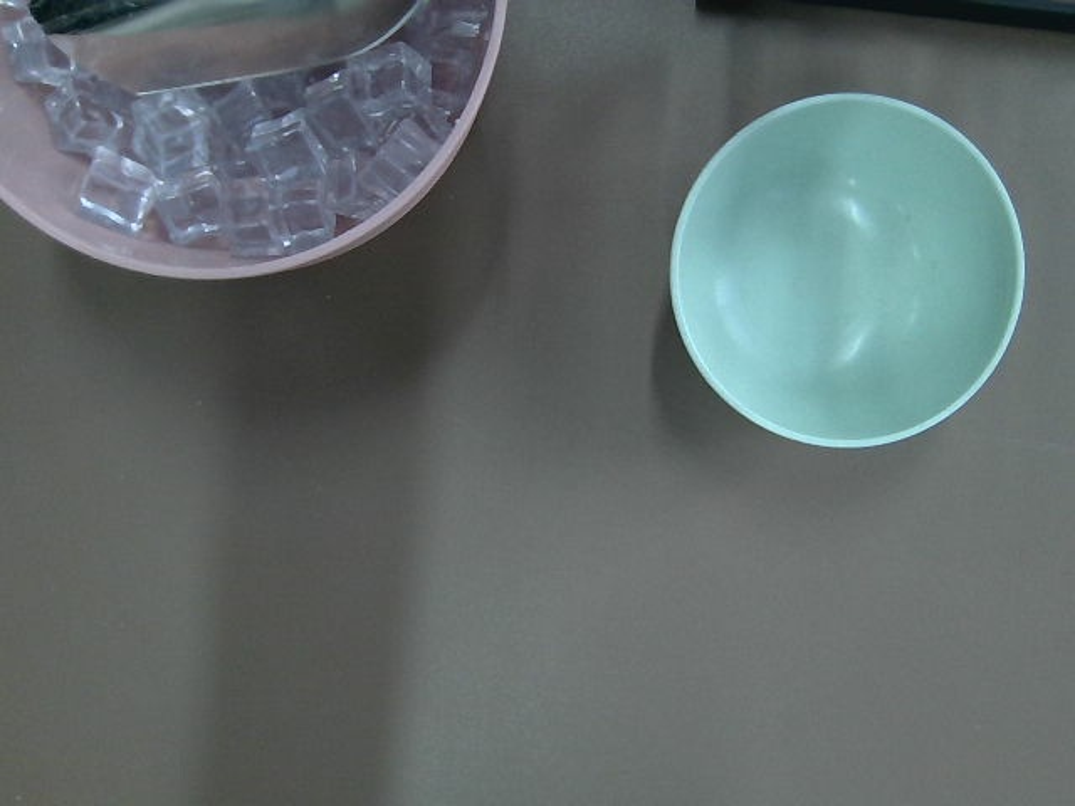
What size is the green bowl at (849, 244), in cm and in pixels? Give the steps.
Physical size ≈ 13.5 cm
Edge pixels: (848, 94), (848, 445)
Size in the image = 445 − 94 = 351 px
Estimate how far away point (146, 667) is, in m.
0.356
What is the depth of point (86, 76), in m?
0.290
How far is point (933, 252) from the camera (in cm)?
33.0
